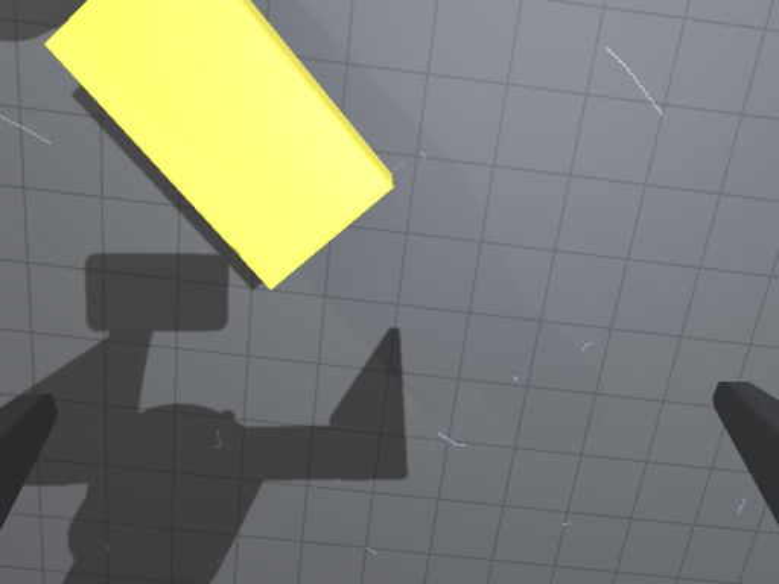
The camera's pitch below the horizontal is 74°.
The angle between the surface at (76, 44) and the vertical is 90°.
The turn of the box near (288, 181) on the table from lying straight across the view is 50°.
